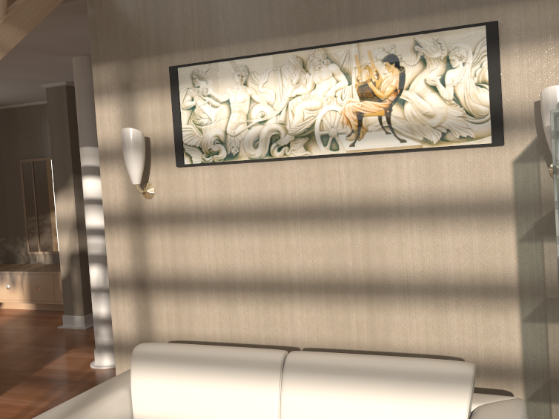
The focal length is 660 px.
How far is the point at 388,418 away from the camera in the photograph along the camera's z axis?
2384 millimetres

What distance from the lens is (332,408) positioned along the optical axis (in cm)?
248

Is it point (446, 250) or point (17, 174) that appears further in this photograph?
point (17, 174)

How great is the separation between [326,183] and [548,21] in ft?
3.64

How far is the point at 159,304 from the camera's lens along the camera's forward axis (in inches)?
132

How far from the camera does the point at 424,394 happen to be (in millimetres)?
2350

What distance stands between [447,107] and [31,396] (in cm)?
352

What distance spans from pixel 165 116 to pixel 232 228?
647 millimetres

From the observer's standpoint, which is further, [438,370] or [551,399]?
[551,399]

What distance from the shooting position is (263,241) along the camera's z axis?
308 cm

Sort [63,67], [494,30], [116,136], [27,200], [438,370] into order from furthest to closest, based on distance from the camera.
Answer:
[27,200], [63,67], [116,136], [494,30], [438,370]

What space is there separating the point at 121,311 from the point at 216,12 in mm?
1600

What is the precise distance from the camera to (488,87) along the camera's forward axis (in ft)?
8.49

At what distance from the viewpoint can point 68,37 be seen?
4.29 m

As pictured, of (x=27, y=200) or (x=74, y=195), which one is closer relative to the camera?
(x=74, y=195)

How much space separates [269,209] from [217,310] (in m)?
0.58

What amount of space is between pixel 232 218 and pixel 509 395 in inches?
56.5

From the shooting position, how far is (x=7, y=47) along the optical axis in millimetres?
2892

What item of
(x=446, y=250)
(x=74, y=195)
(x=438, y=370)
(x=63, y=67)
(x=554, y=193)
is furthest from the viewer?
(x=74, y=195)

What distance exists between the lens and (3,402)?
14.8ft

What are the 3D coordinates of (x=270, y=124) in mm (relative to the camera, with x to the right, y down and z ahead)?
(-42, -390, 2992)

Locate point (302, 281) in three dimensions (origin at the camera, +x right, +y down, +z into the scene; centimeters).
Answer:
(11, 33, 301)

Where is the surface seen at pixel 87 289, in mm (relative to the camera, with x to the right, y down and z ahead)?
(-1898, 789, 6544)
